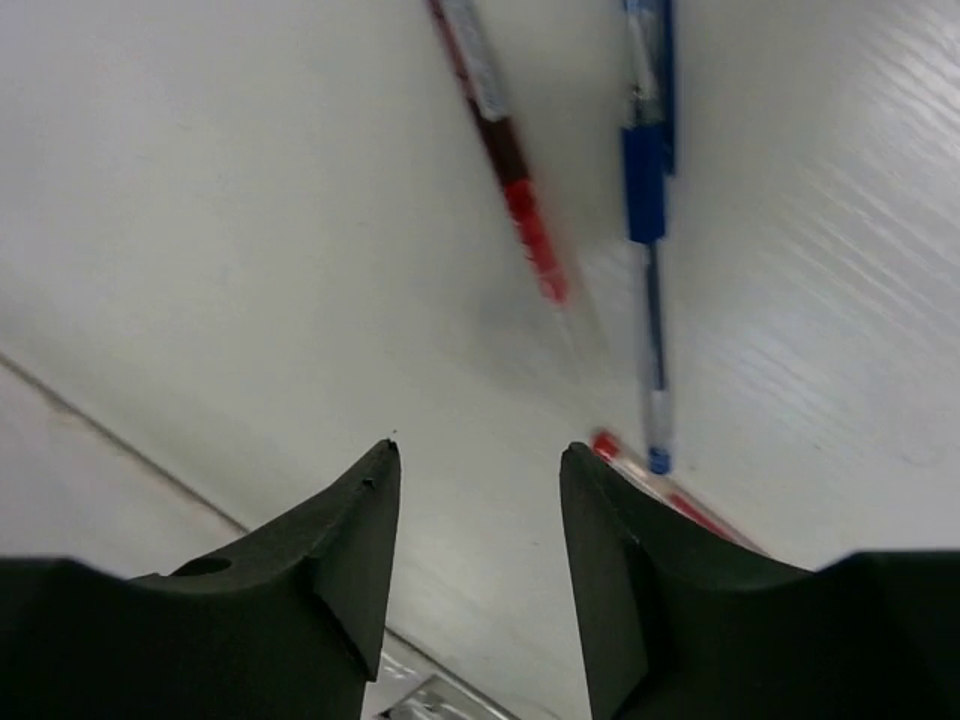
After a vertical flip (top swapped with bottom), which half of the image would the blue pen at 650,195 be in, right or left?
right
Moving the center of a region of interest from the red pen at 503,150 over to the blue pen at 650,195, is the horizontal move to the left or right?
right
